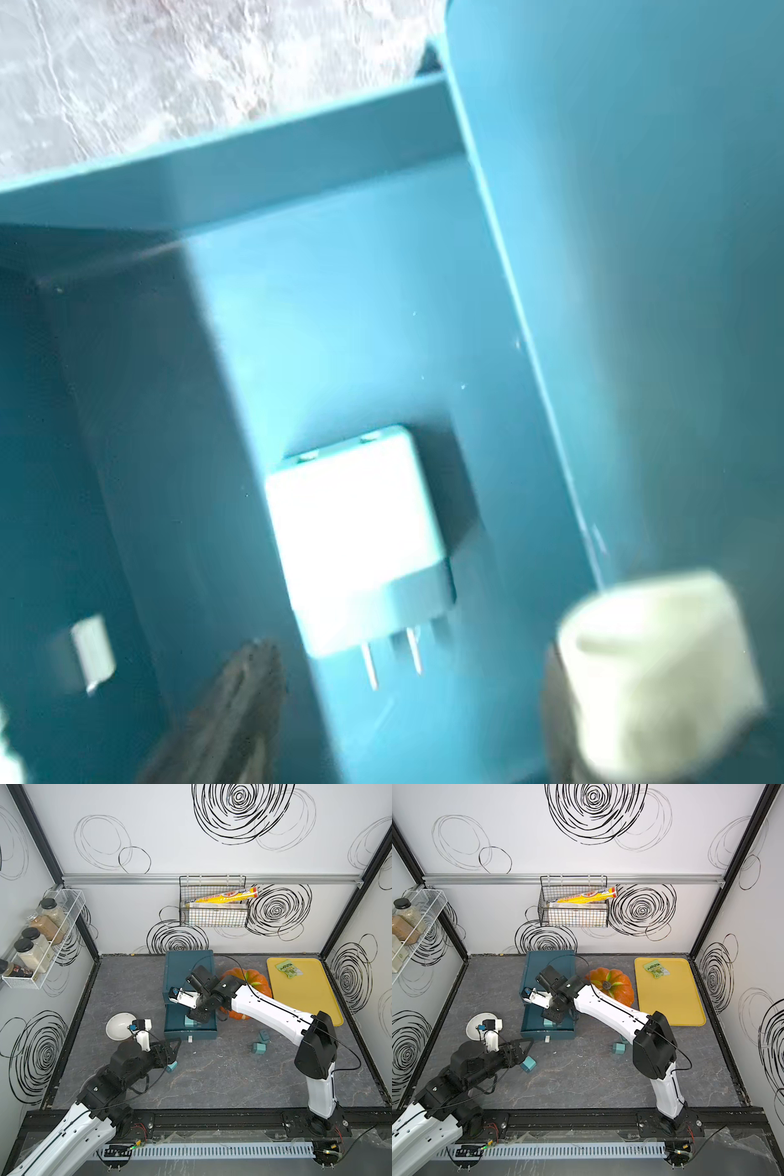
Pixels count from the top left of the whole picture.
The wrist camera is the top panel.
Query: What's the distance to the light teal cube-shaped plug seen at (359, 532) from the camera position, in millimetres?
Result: 144 millimetres
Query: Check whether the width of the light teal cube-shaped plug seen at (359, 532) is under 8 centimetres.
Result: Yep
